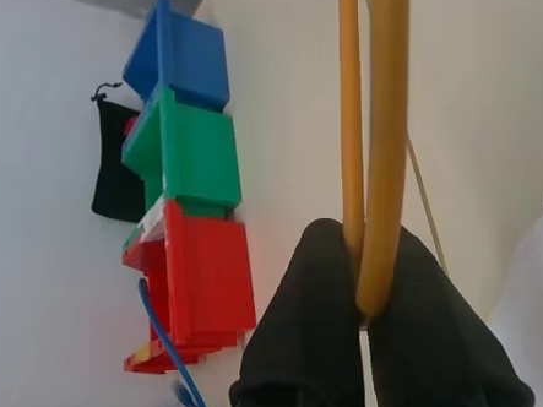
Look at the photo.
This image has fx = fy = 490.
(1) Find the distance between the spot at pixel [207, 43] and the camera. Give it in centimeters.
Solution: 54.2 centimeters.
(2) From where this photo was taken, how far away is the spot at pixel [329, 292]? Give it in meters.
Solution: 0.065 meters.
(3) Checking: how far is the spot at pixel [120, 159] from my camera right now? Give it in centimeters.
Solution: 60.8 centimeters.
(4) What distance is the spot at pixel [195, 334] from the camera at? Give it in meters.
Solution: 0.387 meters.
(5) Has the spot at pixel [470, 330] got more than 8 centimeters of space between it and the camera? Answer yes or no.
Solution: No.
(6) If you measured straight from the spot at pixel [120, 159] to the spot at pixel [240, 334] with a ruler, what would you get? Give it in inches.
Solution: 11.6 inches.
